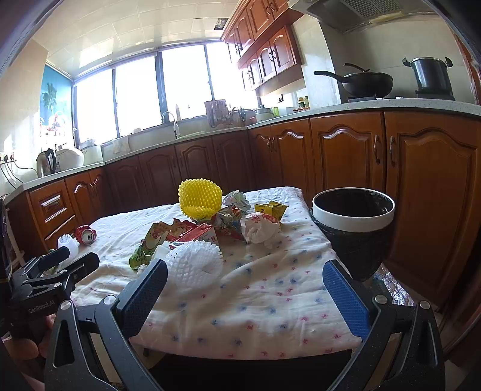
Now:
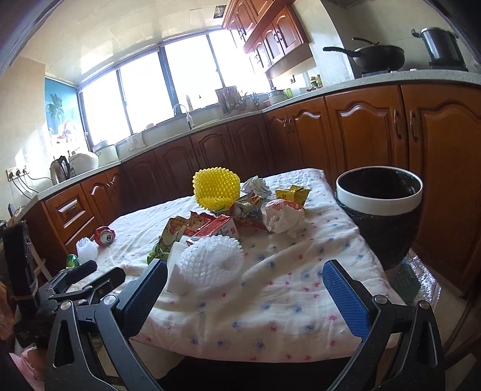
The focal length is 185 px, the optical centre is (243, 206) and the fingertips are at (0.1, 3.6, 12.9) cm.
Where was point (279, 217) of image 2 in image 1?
[257, 228]
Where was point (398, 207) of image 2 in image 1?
[370, 225]
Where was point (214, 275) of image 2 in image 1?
[196, 276]
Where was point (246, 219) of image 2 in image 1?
[226, 229]
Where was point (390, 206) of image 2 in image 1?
[362, 224]
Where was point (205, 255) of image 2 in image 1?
[189, 257]
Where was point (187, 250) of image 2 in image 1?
[172, 252]
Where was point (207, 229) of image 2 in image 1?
[189, 235]
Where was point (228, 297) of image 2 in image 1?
[208, 298]
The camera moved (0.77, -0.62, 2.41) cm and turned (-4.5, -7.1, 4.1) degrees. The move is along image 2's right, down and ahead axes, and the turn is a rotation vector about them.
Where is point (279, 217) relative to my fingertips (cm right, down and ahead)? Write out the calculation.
Match in image 1: (257, 228)
Lens distortion: small
Corrected for the turn = (257, 228) rotated by (4.5, 7.1, -4.1) degrees = (281, 212)
Disparity in y = 212 - 217 = -5 px, too small to triangulate
Depth by eye ≈ 27.3 cm
Right of the camera = (x - centre x) * depth / focal length = (279 - 243) * 27.3 / 185 = 5.3 cm
Down from the camera = (y - centre y) * depth / focal length = (217 - 206) * 27.3 / 185 = 1.6 cm
From the fingertips = (right, down, depth) - fingertips = (5.3, 1.6, 27.3) - (0.1, 3.6, 12.9) = (5.2, -2.0, 14.4) cm
Between the fingers? no
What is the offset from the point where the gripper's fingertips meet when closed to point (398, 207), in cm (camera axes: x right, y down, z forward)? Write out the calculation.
Match in image 1: (370, 225)
Lens distortion: too large to triangulate
Depth by eye ≈ 21.8 cm
Right of the camera ≈ 24.8 cm
Down from the camera ≈ 0.2 cm
From the fingertips = (right, down, depth) - fingertips = (24.8, 0.2, 21.8) - (0.1, 3.6, 12.9) = (24.7, -3.4, 8.9) cm
Between the fingers? no
